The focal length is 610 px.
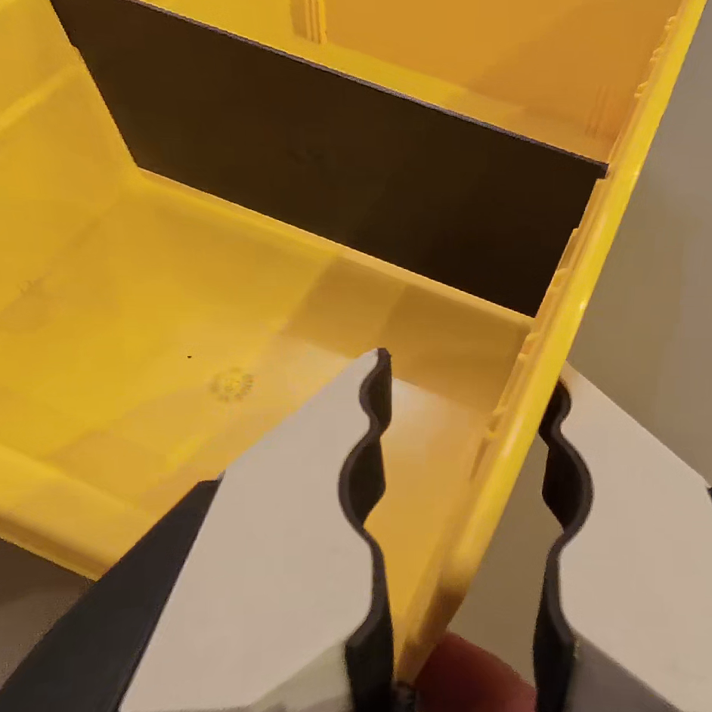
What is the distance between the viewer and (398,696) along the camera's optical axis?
8.8cm

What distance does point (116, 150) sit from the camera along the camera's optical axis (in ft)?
0.923

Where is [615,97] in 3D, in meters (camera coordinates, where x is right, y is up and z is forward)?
(0.126, 0.121, 0.284)

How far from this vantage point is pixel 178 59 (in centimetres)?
22.7

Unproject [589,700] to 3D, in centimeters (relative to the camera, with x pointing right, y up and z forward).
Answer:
(2.8, -4.0, 6.3)

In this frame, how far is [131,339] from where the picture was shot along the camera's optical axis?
245 millimetres

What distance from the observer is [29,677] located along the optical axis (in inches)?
2.74

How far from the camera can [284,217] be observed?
265mm

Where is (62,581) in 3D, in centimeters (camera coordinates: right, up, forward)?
(-8.5, -7.0, 19.6)

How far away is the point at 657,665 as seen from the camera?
2.32 inches

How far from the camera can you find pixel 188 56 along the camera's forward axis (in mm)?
223

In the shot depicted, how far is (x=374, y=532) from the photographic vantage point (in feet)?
0.634
